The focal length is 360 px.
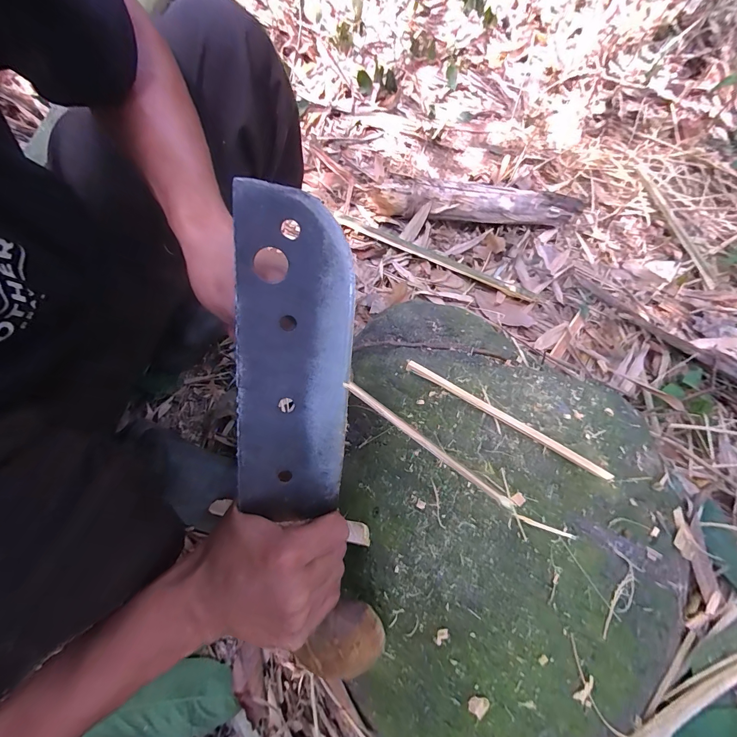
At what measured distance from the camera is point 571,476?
1.152 feet

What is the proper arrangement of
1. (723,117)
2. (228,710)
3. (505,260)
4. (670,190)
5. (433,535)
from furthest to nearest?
(723,117) → (670,190) → (505,260) → (228,710) → (433,535)

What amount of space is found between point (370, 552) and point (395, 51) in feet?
4.997

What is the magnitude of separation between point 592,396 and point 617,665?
245 millimetres

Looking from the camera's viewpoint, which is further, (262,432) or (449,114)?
(449,114)

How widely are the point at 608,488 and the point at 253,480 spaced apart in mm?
340

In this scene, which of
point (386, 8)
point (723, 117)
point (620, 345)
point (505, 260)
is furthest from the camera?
point (386, 8)

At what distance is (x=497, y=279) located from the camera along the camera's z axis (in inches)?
32.48

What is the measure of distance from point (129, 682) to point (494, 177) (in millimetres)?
1181

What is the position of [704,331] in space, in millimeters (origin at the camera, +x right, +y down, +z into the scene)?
(731, -80, 775)

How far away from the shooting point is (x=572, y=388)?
1.313 feet

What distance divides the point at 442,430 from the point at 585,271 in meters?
0.726

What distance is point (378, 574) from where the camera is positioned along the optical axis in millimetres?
344

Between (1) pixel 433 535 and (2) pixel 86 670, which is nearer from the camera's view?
(2) pixel 86 670

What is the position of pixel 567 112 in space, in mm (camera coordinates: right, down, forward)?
(635, -820, 1140)

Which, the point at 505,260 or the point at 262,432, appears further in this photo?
the point at 505,260

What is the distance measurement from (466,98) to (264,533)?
4.574ft

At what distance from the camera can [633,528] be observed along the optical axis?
1.181ft

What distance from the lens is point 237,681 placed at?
42.5 centimetres

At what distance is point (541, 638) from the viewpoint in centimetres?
29.9

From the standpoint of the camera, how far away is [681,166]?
1025 millimetres

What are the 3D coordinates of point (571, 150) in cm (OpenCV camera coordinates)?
(61.4, -66.0, 107.6)

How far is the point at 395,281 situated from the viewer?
791mm
